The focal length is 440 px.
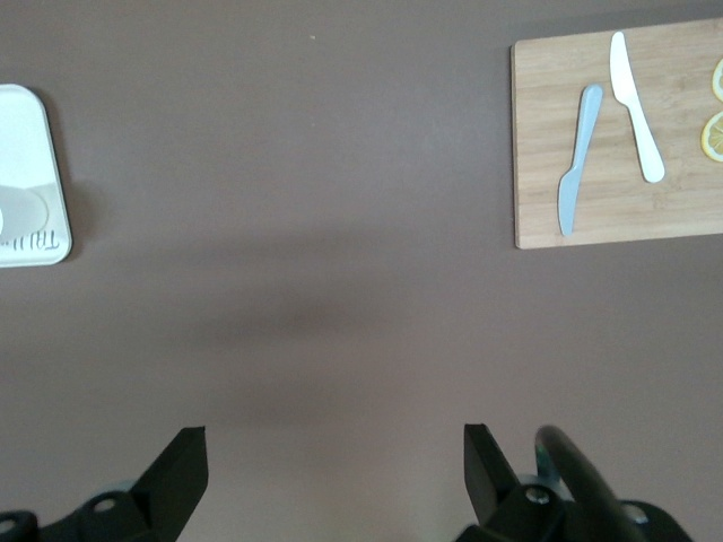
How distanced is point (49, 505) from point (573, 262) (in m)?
0.826

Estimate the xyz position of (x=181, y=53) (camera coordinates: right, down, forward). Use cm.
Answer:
(-21.8, -26.2, 51.8)

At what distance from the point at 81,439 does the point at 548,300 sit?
0.680 meters

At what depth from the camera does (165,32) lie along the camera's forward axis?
51.4cm

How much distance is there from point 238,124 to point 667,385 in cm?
64.7

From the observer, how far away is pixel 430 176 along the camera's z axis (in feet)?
1.754

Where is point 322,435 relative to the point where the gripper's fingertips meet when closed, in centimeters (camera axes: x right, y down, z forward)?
(-4.7, 16.7, 44.5)

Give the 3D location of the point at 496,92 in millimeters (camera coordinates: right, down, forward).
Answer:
(156, -213, 512)

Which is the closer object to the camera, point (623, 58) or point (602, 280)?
point (623, 58)

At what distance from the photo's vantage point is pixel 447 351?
0.577 m

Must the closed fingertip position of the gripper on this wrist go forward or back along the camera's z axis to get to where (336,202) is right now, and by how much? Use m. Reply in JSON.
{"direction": "forward", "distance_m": 0.382}

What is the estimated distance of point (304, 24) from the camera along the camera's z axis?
0.506 meters

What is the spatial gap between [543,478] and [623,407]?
565 millimetres

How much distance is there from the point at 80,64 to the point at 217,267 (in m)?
0.292

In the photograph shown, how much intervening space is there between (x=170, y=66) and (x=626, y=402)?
28.53 inches

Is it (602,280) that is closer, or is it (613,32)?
(613,32)

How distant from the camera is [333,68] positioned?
0.514 m

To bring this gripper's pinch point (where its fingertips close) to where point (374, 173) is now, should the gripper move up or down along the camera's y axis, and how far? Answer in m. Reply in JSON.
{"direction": "up", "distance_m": 0.182}

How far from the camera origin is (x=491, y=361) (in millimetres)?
578

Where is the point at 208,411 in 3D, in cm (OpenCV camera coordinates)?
(-21.8, 19.4, 60.9)

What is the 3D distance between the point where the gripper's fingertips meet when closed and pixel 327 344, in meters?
0.422

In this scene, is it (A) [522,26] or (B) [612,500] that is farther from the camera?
(A) [522,26]

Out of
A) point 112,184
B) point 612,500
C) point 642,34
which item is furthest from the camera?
point 112,184

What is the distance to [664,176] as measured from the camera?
20.04 inches

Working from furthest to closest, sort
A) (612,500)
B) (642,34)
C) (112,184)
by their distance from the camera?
(112,184) > (642,34) > (612,500)

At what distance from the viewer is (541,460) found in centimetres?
12.9

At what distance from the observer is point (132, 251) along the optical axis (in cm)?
56.8
